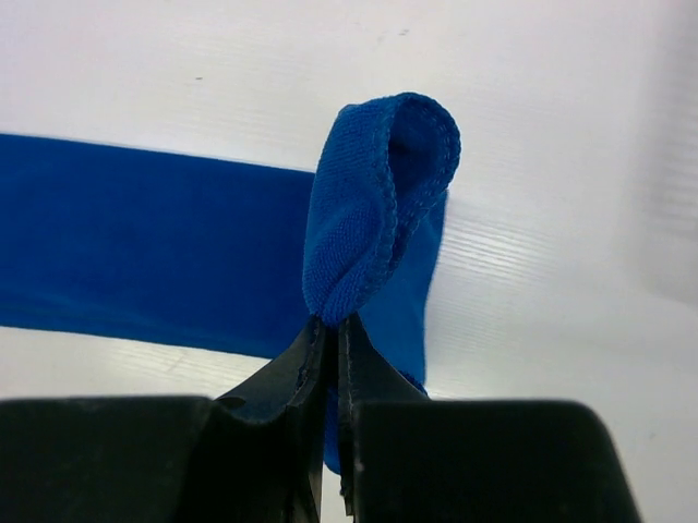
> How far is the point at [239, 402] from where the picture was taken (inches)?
About 2.8 inches.
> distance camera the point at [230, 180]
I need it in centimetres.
About 32.3 centimetres.
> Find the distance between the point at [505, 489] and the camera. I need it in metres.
About 0.029 metres.
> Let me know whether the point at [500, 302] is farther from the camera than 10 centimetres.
Yes.
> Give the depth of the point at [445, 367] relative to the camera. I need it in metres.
About 0.325 metres.
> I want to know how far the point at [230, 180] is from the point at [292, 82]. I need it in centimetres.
About 8.7 centimetres.
